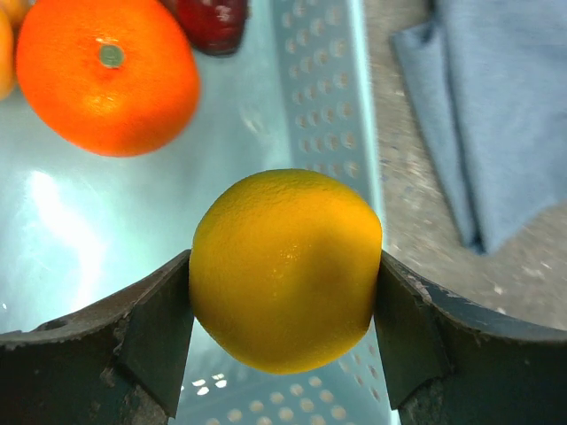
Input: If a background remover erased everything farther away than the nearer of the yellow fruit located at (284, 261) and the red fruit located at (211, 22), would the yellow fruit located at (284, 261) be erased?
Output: no
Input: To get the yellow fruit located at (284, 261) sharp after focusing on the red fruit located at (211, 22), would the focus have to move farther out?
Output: no
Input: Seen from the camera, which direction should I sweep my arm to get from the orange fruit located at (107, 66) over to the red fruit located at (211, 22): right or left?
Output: right
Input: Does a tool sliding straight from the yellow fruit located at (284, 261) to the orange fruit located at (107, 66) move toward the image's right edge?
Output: no
